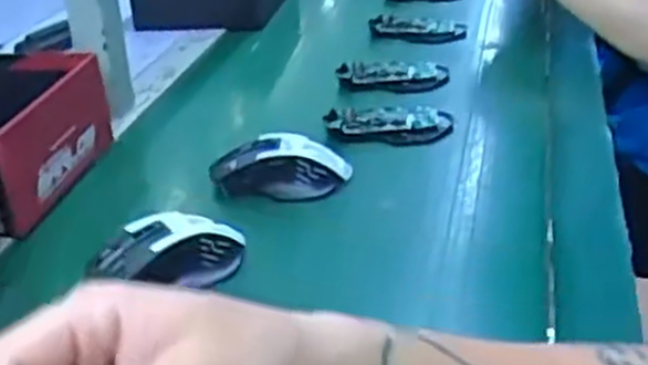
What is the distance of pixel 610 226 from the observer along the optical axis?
25.68 inches

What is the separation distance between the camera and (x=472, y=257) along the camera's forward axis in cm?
66.7

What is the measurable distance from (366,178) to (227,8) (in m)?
0.52

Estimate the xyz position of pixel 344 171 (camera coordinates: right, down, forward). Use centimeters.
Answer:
(1.6, -0.9, 71.8)

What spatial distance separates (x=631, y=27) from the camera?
86.2 cm

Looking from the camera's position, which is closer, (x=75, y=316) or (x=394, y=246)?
(x=75, y=316)

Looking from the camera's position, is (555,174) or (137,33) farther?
(137,33)

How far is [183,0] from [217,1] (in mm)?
46

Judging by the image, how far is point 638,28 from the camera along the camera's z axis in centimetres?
85.9

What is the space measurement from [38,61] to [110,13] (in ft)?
0.27

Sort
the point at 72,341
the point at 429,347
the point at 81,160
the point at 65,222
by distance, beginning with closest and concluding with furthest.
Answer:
the point at 72,341, the point at 429,347, the point at 81,160, the point at 65,222

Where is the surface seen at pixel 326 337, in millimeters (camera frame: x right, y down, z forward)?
(1, 53, 295)

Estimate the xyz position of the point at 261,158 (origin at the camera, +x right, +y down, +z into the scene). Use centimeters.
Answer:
(-5.1, -1.9, 69.3)

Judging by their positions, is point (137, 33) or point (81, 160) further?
point (137, 33)

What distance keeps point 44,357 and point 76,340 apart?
0.037 ft

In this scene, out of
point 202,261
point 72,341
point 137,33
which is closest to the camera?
point 72,341

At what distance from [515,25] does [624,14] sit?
0.599 ft

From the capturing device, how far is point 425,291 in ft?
2.19

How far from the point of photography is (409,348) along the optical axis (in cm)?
30.8

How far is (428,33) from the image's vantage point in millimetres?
1043

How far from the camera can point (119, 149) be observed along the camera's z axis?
0.99 metres

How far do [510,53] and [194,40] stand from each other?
1.297 ft

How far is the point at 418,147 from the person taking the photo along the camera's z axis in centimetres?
76.8
